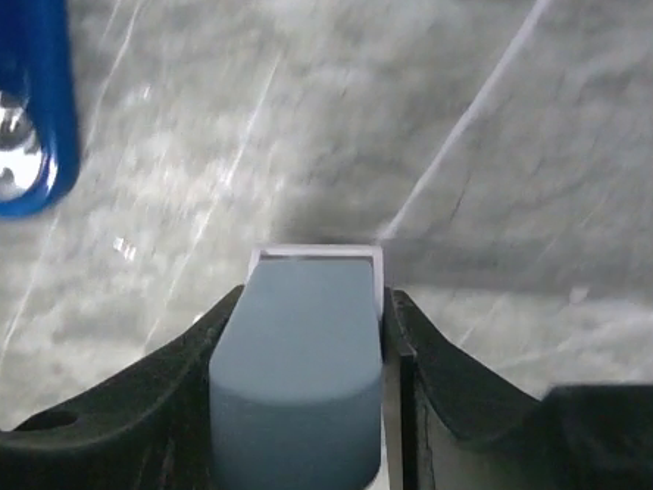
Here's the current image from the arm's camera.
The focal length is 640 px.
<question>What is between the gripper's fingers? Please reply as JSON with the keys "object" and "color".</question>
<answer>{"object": "smooth block-like item with rounded edges", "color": "grey-blue"}</answer>
<question>At what distance from the camera does the spot at (12, 36) appear?</question>
<answer>About 138 mm from the camera.</answer>
<question>340 mm — is the spot at (112, 3) closer than that to the camera? (yes/no)</question>
<answer>yes</answer>
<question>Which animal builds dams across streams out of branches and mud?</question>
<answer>The beaver</answer>
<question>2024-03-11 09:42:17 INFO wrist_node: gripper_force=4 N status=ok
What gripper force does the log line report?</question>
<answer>The log reports a gripper force of 4 N.</answer>
<question>How far is the spot at (88, 89) from me, looking through this camera?</question>
<answer>Depth: 150 mm.</answer>
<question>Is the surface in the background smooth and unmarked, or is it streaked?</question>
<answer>It is streaked, with pale lines running across it.</answer>
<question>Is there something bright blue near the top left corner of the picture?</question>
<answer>Yes, part of a bright blue object with a rounded corner is there.</answer>
